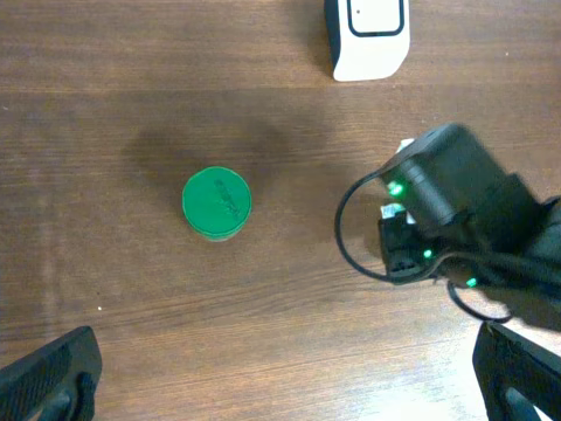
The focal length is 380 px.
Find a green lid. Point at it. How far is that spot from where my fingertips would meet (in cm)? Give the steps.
Where the fingertips would meet: pixel (285, 345), depth ≈ 9.5 cm
Green lid: pixel (216, 199), depth ≈ 36.3 cm
Ahead = object depth − fingertip depth = 36.3 − 9.5 = 26.8 cm
Right of the fingertips ≈ -6.8 cm
Down from the fingertips ≈ -4.5 cm
Total distance = √(ahead² + right² + down²) = √(26.8² + (-6.8)² + (-4.5)²) = 28.0 cm
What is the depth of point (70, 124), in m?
0.425
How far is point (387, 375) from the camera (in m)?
0.454
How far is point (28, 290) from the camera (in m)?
0.391
